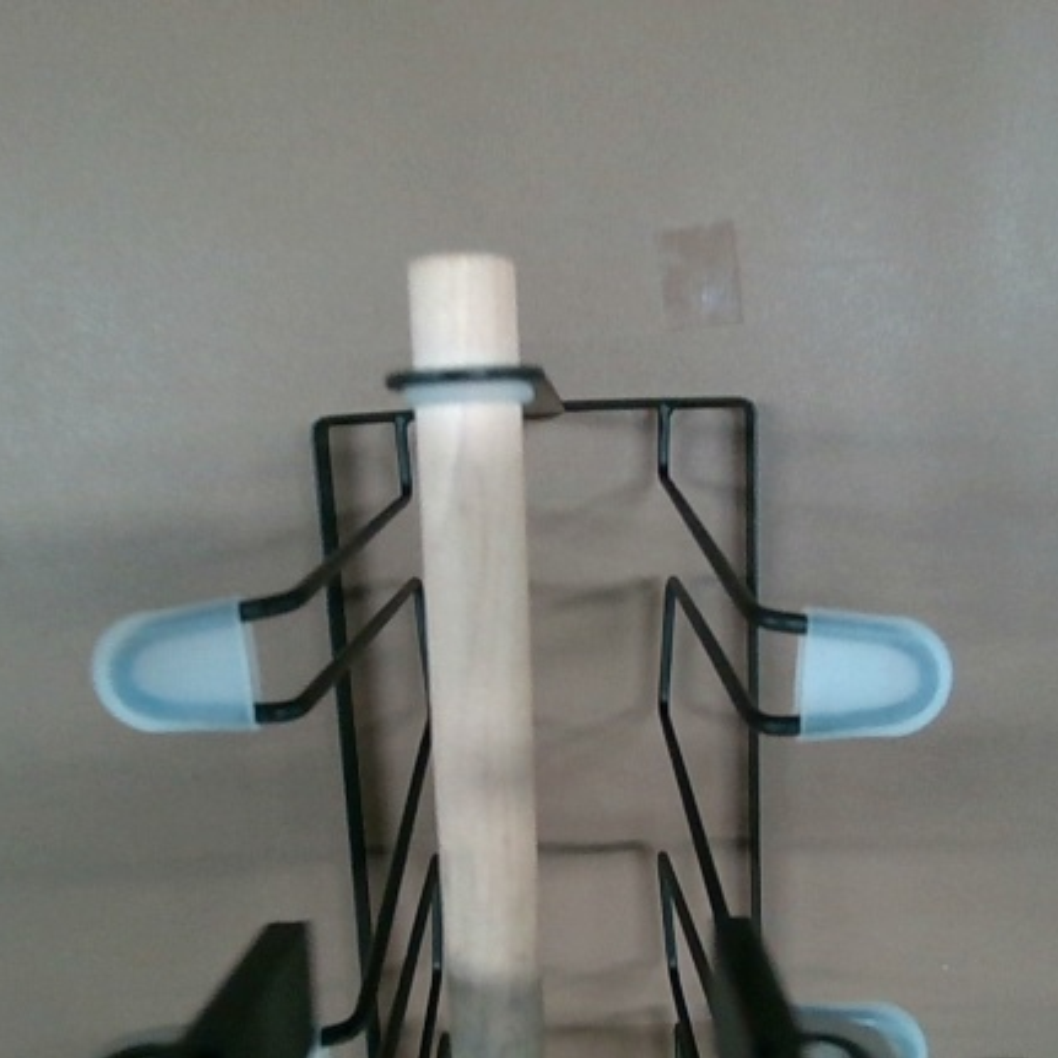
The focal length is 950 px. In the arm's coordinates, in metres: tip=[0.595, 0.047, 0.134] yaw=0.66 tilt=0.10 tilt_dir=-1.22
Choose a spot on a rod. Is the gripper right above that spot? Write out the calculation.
Rod: pixel (504, 1034)
Spot straight below the gripper: (512, 959)
Gap right in the picture ≈ 0.002 m
Gap up in the picture ≈ 0.007 m (as if seen from straight overhead; perspective puts the point's pixel below the landing spot)
Picture right, in the arm's axes = (cos(yaw), sin(yaw)) = (cos(0.66), sin(0.66)) = (0.790, 0.613)
Picture up, in the arm's axes = (-sin(yaw), cos(yaw)) = (-0.613, 0.790)
Move = gap right × picture right + gap up × picture up = 0.002 × (0.790, 0.613) + 0.007 × (-0.613, 0.790) = (-0.003, 0.007) m
Goal = tip + move = (0.595, 0.047) + (-0.003, 0.007) = (0.592, 0.054) m
Distance to move = √((-0.003)² + 0.007²) = 0.008 m
Lined up (within 0.02 m)? 0.008 < 0.02, so yes
